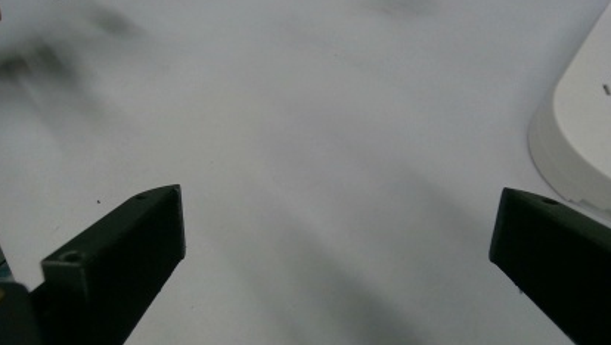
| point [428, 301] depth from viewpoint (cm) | 15.3 |
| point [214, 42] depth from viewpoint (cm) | 28.5 |
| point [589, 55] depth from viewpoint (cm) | 17.5 |
